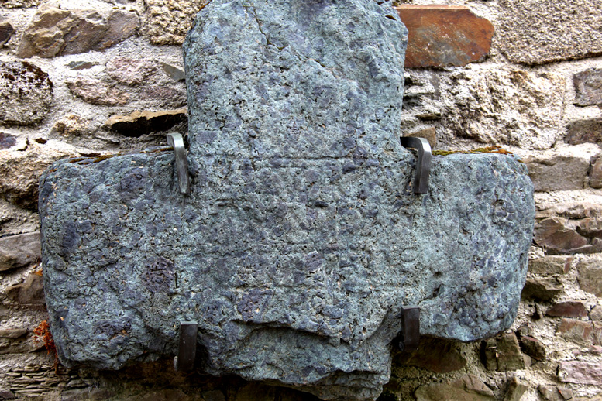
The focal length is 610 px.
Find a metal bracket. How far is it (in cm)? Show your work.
Pixel: (180, 162)
Endpoints: (174, 133), (187, 193)
Size in the image = sqrt((187 - 174)**2 + (193 - 133)**2) = 61 px
Real size ~ 9.0 cm
Distance = focal length * real size / size in the image = 610 * 9.0 / 61 = 90.0 cm
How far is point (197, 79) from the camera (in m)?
0.905
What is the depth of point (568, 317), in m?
1.133
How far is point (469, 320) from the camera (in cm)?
96.1
